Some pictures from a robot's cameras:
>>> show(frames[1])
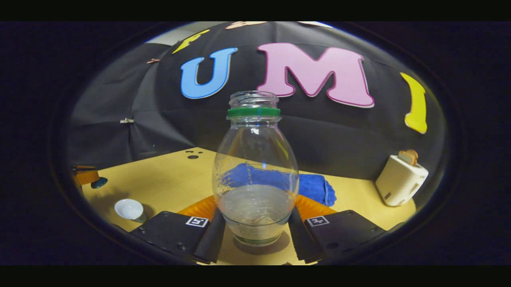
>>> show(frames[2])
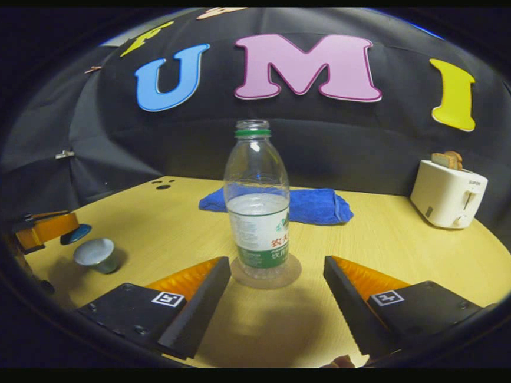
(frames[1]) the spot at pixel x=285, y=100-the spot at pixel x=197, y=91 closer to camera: spot at pixel x=285, y=100
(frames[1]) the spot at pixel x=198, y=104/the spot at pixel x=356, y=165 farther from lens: spot at pixel x=198, y=104
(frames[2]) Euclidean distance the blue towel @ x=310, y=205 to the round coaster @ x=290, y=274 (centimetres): 21.1
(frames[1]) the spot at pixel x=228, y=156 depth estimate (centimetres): 8.0
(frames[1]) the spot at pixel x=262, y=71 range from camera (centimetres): 32.0
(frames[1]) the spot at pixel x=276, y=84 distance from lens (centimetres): 33.3
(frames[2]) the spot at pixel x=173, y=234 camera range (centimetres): 31.3
